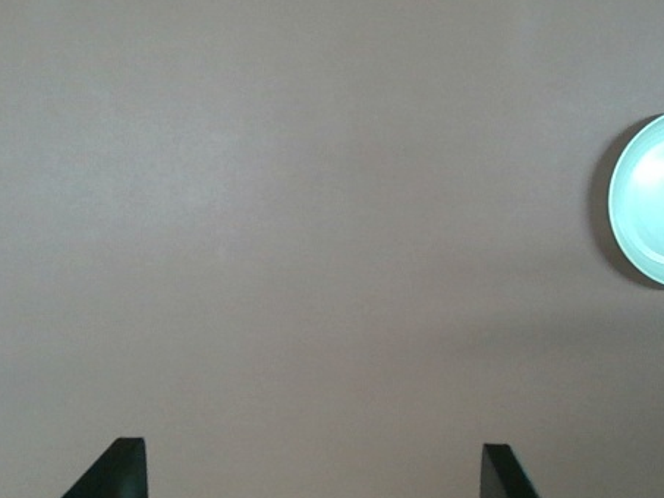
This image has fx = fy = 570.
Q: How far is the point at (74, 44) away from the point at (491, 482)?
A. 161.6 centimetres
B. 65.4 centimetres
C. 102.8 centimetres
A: B
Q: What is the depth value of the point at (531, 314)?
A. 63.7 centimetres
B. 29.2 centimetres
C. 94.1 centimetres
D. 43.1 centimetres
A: A
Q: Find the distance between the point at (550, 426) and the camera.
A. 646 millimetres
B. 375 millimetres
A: A
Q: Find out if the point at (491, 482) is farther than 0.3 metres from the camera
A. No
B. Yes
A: A
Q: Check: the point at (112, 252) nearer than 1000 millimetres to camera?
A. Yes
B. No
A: A
